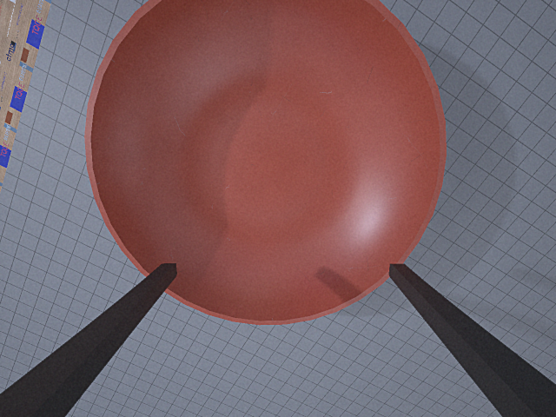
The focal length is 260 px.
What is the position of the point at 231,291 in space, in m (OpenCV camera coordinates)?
(-0.029, 0.052, 0.160)

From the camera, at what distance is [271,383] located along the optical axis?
21.7cm

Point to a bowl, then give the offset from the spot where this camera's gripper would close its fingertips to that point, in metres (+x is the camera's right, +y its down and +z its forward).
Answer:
(266, 151), offset (-0.009, -0.062, 0.046)

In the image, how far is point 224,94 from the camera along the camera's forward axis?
0.150 m

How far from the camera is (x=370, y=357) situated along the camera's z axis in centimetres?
20.7

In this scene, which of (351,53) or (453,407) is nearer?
(351,53)

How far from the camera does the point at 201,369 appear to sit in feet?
0.703

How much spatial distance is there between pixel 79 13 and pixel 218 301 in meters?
0.182

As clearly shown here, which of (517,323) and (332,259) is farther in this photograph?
(517,323)

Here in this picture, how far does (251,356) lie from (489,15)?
0.275 metres

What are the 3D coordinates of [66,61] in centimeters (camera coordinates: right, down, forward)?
(-12.5, -8.7, 15.1)

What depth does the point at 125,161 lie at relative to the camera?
14.0 cm

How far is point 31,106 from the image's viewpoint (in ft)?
0.520

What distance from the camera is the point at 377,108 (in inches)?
5.44

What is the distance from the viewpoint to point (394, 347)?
0.204m

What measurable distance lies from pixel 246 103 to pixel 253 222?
75mm

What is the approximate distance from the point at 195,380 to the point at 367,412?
0.152 m
